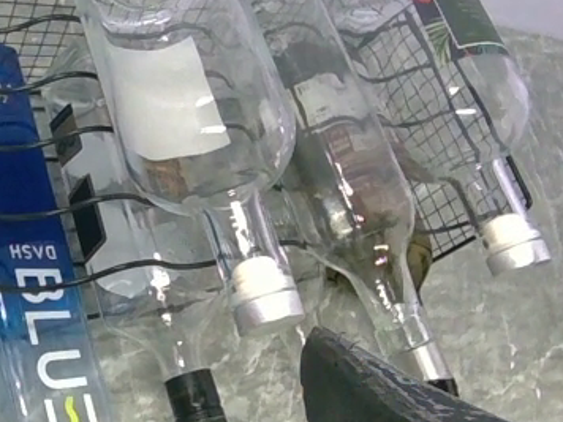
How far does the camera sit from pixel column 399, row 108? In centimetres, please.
44.6 cm
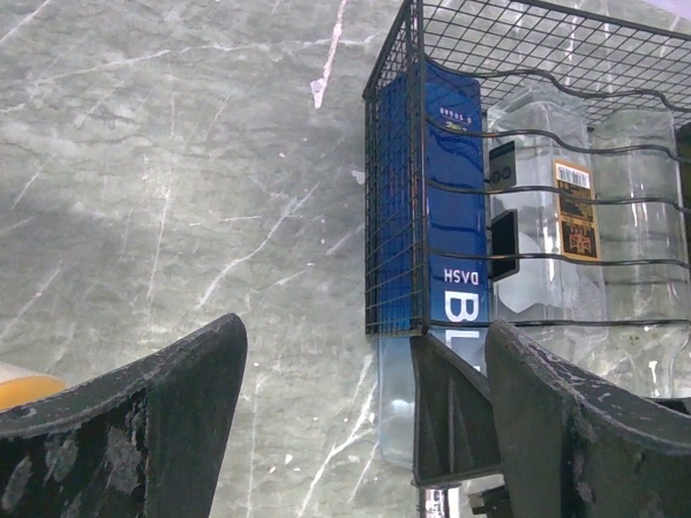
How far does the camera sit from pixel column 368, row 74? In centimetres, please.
42.2 cm
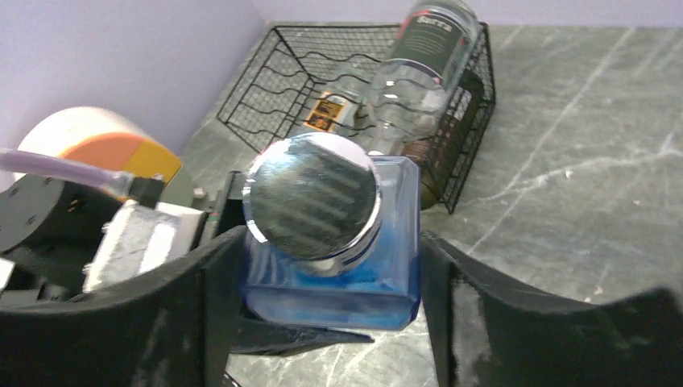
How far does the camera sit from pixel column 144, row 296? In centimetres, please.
7.5 cm
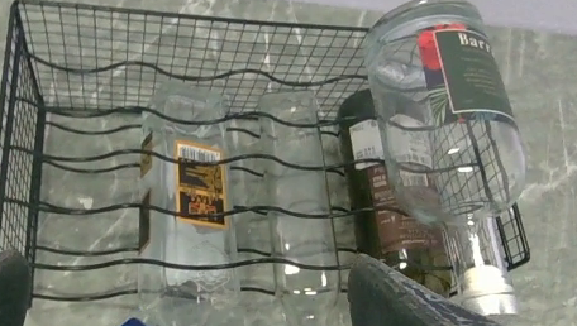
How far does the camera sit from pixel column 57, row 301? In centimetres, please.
43.1 cm
